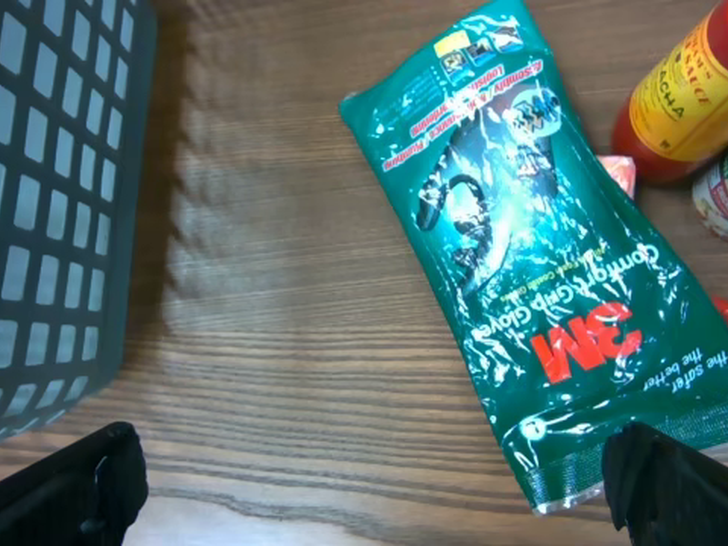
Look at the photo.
<question>How far is the spot at pixel 448,290 from where the picture was taken? No need to be exact.</question>
<answer>31 cm</answer>
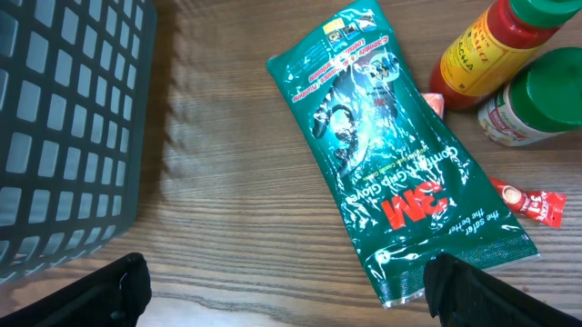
<question>How far is the spot at pixel 171,285 from where the picture was taken? No need to be exact.</question>
<answer>34 cm</answer>
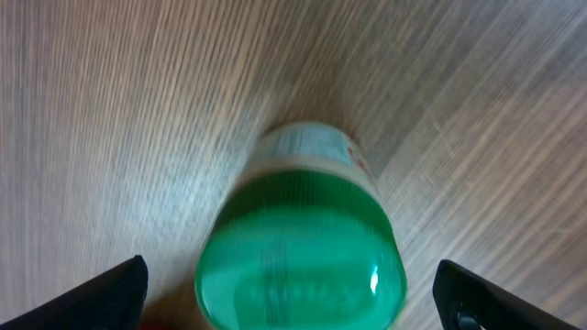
<question>How far is the spot at pixel 486,174 from where the picture was taken? No need to be exact.</question>
<answer>16 cm</answer>
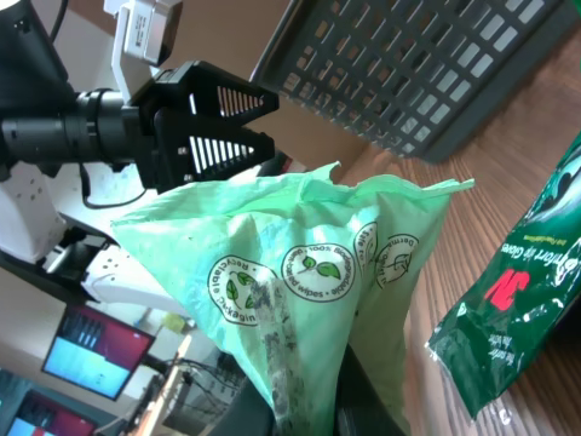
<question>How far is the spot at pixel 262,223 from where the picture was taken? No need to be exact.</question>
<answer>8 cm</answer>
